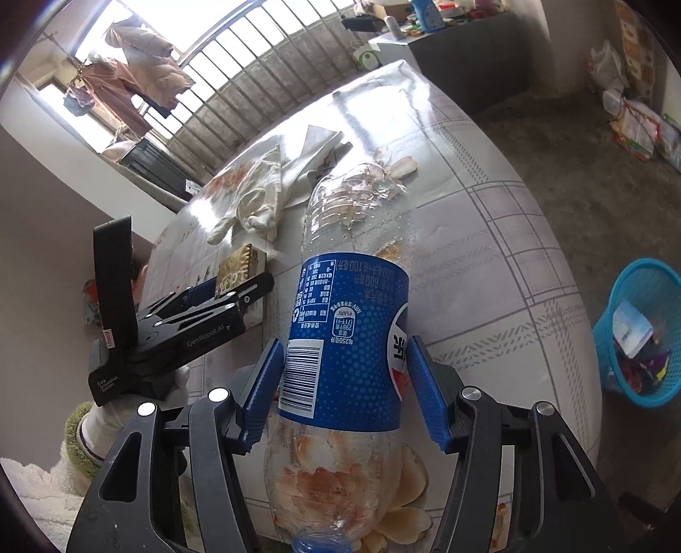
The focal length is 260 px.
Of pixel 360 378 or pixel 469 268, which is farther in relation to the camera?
pixel 469 268

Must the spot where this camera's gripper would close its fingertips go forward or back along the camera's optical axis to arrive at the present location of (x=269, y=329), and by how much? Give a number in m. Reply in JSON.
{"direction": "forward", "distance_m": 0.088}

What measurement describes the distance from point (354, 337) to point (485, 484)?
7.0 cm

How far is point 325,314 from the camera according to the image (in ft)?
0.340

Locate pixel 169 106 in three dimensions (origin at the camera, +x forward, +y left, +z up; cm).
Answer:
(122.7, 129.6, 125.5)

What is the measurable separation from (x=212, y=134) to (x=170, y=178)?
33.92 inches

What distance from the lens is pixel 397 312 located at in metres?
0.110

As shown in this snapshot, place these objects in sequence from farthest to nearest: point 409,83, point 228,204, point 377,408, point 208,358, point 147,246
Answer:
point 147,246 > point 228,204 > point 409,83 > point 208,358 > point 377,408

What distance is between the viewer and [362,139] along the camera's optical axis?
0.269m

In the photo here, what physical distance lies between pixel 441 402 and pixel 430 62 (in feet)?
3.220

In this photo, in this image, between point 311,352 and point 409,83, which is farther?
point 409,83

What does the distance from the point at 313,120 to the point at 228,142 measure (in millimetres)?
2155

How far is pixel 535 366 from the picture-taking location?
10.9cm

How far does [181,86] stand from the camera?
1.042 metres

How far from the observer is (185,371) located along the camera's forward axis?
172 mm

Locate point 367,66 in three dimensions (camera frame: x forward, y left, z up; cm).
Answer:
(150.6, -14.0, 164.8)

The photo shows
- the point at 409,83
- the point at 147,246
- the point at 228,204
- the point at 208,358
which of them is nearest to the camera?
the point at 208,358

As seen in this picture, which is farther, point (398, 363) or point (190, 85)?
point (190, 85)

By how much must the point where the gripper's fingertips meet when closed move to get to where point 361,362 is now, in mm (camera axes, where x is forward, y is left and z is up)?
(-33, -4, 6)

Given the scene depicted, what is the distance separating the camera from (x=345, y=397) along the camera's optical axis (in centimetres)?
9.2

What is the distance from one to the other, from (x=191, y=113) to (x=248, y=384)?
2.501 m

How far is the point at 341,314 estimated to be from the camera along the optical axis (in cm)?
10.2

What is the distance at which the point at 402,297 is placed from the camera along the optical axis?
115 millimetres

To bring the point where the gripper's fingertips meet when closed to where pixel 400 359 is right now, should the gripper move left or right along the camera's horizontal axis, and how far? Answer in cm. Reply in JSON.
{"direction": "right", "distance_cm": 2.1}

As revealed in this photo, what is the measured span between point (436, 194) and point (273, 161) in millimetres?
234

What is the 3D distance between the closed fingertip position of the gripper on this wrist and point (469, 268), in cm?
9.0

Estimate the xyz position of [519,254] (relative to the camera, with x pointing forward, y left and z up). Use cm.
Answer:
(13.8, -10.7, 1.6)
